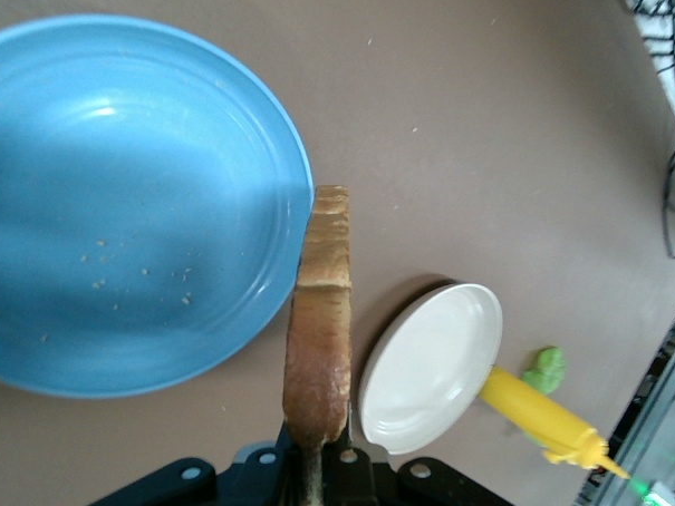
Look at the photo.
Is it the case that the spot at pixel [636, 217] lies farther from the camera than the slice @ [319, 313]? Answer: Yes.
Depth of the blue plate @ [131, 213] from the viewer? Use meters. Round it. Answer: Approximately 0.23 meters.
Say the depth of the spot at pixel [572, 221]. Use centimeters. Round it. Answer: Approximately 55 centimeters.
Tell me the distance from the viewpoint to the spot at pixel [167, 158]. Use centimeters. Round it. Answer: Approximately 23 centimeters.
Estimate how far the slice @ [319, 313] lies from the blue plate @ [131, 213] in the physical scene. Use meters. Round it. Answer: Approximately 0.15 meters.
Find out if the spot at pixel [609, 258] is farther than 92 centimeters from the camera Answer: No.
